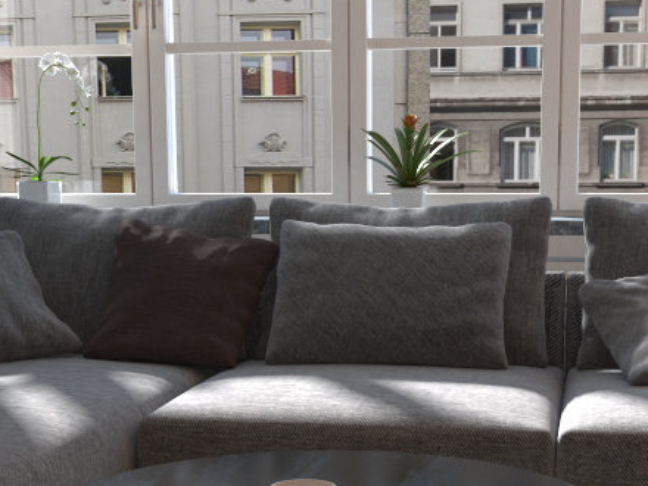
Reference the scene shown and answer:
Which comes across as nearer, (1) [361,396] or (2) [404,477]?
(2) [404,477]

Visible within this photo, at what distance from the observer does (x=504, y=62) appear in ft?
194

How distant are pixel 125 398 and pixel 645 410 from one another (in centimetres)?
122

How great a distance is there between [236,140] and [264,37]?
4.89m

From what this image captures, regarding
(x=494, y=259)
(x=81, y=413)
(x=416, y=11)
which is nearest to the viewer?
(x=81, y=413)

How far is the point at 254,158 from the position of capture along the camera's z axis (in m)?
62.1

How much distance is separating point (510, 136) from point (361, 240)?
56351mm

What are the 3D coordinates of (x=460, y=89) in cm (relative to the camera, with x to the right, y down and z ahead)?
(618, -689, 5998)

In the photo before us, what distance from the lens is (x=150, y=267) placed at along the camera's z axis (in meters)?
3.70

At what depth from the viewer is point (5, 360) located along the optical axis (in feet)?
11.8

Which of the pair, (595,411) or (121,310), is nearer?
(595,411)

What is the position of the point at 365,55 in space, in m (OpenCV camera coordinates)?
(0.14, -0.61, 4.35)

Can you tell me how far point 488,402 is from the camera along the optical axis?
2986mm

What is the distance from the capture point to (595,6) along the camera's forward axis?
57.5m

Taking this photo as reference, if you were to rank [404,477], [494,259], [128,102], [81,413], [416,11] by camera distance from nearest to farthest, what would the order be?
[404,477] → [81,413] → [494,259] → [416,11] → [128,102]

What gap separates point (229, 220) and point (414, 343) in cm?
73

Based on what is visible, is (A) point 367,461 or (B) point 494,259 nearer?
(A) point 367,461

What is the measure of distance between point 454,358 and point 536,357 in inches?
10.5

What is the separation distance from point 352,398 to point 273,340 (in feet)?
1.85

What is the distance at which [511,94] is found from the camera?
194 ft

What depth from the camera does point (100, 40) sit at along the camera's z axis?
6380 centimetres

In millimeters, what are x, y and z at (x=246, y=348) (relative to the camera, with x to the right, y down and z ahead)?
(-232, 316, 3898)

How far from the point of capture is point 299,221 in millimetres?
3743
